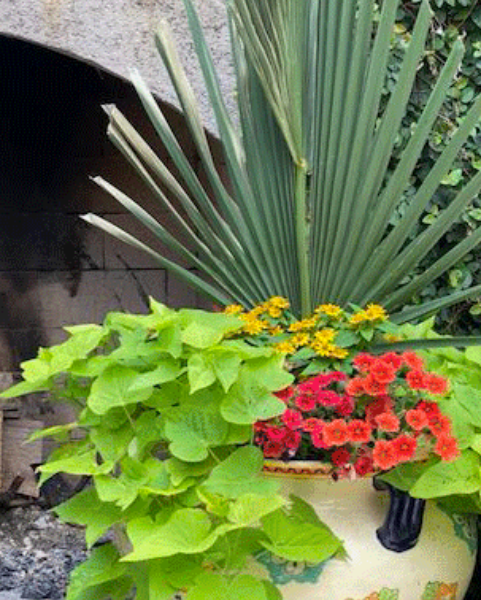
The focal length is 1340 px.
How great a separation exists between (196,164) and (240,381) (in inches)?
77.3

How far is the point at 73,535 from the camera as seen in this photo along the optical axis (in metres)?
3.99

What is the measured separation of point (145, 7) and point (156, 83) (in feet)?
0.61

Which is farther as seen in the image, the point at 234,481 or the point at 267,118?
the point at 267,118

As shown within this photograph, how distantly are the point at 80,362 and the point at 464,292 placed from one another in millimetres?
791

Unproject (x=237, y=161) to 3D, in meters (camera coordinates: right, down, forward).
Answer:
(-0.01, -0.30, 2.85)

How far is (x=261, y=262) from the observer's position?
2.79 metres

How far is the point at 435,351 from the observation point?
9.15ft

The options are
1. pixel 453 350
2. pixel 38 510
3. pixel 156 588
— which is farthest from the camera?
pixel 38 510

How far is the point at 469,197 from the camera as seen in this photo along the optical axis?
108 inches

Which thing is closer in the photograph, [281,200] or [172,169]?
[281,200]

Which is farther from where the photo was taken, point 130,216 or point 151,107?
point 130,216

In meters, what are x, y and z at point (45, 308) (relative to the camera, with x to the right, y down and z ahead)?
(-0.62, 0.03, 4.26)

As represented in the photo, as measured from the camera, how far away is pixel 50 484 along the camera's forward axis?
422 cm

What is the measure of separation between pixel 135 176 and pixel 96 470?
1925 mm

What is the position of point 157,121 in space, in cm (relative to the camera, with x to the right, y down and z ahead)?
(-17, -38, 280)

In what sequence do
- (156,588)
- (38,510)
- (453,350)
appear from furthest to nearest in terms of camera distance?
(38,510), (453,350), (156,588)

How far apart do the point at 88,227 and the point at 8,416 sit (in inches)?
26.3

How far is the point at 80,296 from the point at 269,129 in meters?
1.61

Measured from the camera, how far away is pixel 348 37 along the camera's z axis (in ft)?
9.05

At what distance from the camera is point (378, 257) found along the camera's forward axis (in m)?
2.70

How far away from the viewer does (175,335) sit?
8.11 feet

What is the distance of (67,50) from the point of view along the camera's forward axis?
10.8 ft
